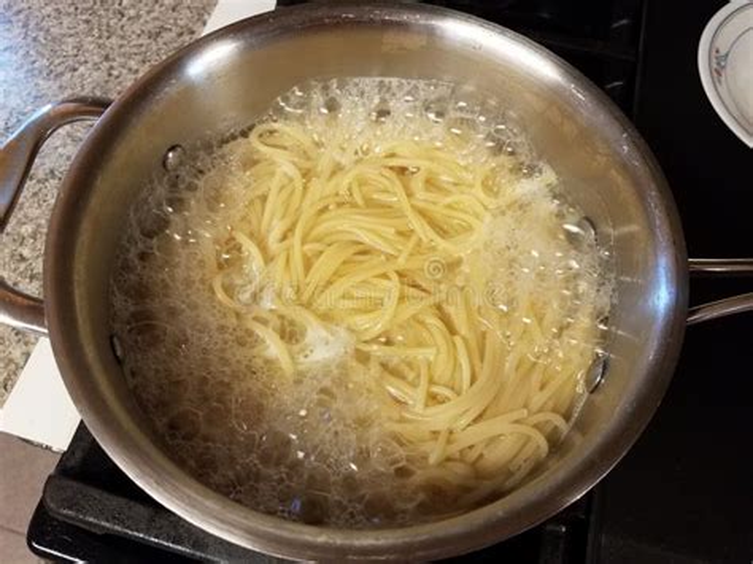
direct distance the cooked pasta at (401, 289)–the spot at pixel (94, 367): 14cm
depth at the cooked pasta: 53cm
camera-to-spot at pixel (599, 216) distance: 53cm
depth of the spot at pixel (559, 437): 50cm
depth at the spot at pixel (94, 367): 45cm
range the spot at pixel (183, 426) to the spot at pixel (599, 216): 20cm
measured depth of the spot at pixel (183, 426): 50cm
